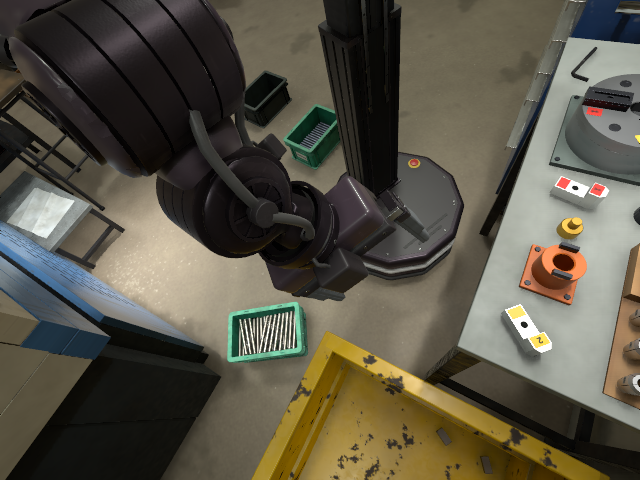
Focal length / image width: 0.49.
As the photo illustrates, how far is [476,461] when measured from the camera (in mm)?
985

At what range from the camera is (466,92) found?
179.5 centimetres

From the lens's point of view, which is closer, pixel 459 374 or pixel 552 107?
pixel 552 107

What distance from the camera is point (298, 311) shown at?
1270 mm

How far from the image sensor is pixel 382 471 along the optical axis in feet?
3.345

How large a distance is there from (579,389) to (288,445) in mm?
566

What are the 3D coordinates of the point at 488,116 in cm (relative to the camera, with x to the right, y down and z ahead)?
(87.7, -64.3, 169.2)

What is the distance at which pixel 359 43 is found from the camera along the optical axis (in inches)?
29.04

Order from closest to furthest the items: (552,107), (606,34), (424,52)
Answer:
(552,107) < (606,34) < (424,52)

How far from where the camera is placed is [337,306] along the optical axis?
1397 millimetres

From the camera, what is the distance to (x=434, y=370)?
2.871 feet

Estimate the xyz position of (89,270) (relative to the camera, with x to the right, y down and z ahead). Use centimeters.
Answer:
(-124.5, 16.5, 175.6)

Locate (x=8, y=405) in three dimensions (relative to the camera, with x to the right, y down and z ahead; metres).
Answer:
(-0.592, 0.315, 0.618)

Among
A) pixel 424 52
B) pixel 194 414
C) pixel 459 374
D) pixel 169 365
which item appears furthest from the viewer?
pixel 424 52

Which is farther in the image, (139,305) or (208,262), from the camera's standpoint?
(208,262)

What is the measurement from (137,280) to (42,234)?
0.481 meters

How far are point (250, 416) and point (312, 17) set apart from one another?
262.1cm

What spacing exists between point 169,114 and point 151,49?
2.4 cm

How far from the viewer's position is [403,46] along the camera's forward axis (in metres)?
2.071

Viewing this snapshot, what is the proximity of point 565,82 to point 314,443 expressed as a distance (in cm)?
119.0

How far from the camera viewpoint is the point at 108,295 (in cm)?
126.1

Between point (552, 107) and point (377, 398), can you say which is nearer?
point (552, 107)

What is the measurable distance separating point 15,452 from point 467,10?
2873 millimetres
